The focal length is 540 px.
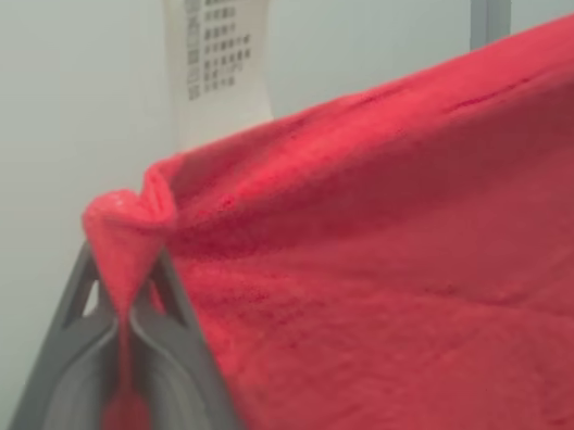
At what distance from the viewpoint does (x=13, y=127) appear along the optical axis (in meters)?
0.48

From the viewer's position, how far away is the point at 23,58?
1.528 ft

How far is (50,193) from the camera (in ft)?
1.74

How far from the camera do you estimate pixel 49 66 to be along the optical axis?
0.48 meters

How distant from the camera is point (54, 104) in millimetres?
499

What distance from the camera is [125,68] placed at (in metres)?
0.53

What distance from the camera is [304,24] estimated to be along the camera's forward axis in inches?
24.85

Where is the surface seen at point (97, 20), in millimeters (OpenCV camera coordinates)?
(-181, -193, 494)

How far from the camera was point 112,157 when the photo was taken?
0.55 metres

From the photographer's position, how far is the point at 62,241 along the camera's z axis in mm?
554
